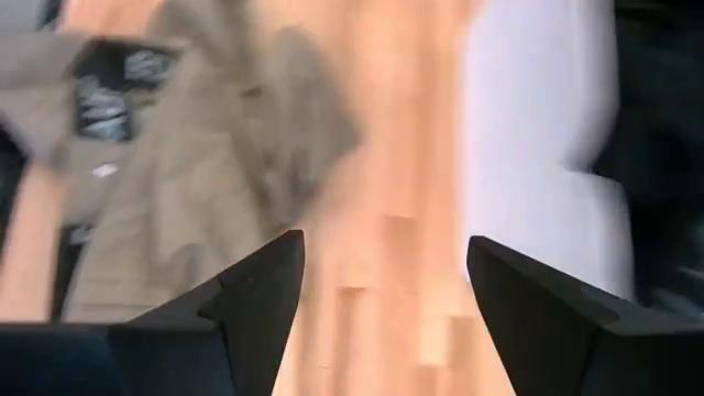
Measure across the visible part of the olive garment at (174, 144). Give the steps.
Real span ≈ 29.5 cm
Edge pixels: (65, 178), (338, 95)
Apparent span = √((338 − 65)² + (178 − 95)²) = 285 px
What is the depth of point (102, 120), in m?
0.370
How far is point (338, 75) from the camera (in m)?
0.432
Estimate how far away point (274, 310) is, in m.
0.085
